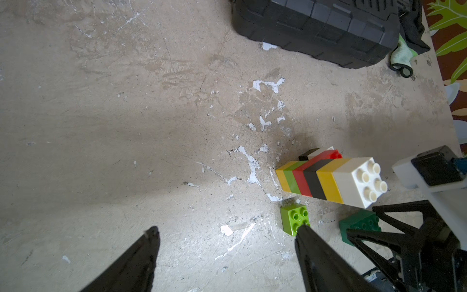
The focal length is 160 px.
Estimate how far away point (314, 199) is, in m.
0.261
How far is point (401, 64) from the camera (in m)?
0.357
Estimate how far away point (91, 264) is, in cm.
16.6
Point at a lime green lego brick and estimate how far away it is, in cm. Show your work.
Pixel: (294, 213)
Endpoints: (282, 221), (308, 217)
Apparent size = √((308 − 282)² + (221 − 217)²) = 26 px
Real size ≈ 3.6 cm
Distance from the camera = focal length × real size ÷ apparent size = 160 × 3.6 ÷ 26 = 22.2 cm
